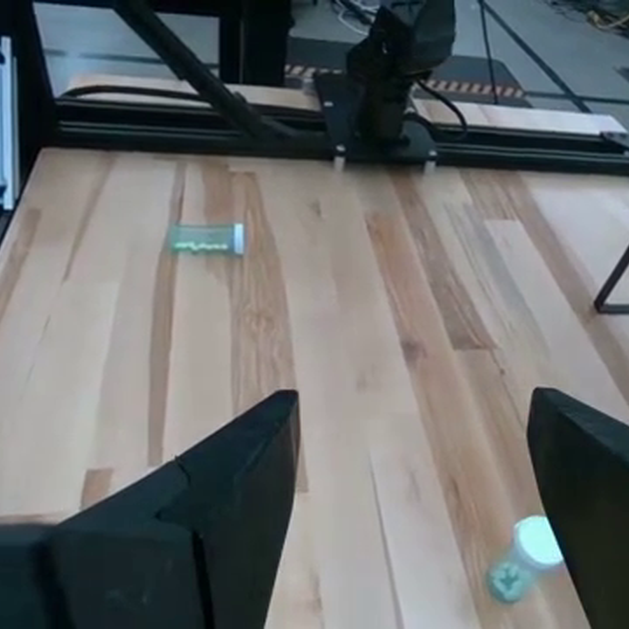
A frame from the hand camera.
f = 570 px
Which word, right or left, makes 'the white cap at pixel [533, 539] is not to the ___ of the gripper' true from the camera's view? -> left
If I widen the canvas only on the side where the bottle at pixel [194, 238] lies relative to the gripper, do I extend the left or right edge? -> left
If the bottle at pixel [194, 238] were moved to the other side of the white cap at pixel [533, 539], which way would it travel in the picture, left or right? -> right
